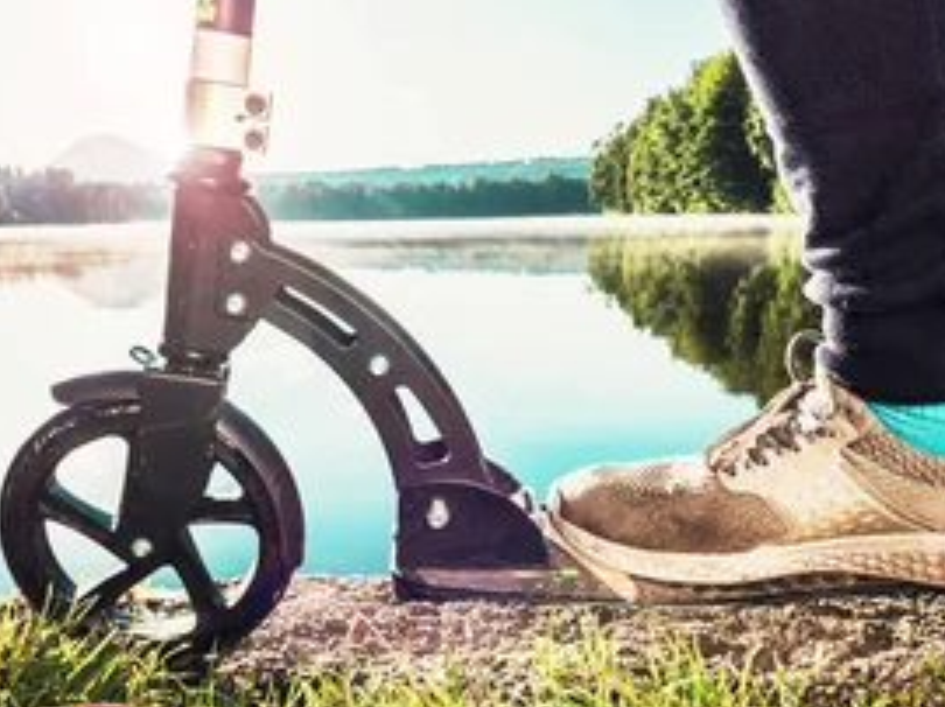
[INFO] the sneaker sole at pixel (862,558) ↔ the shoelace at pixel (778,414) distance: 9.4 centimeters.
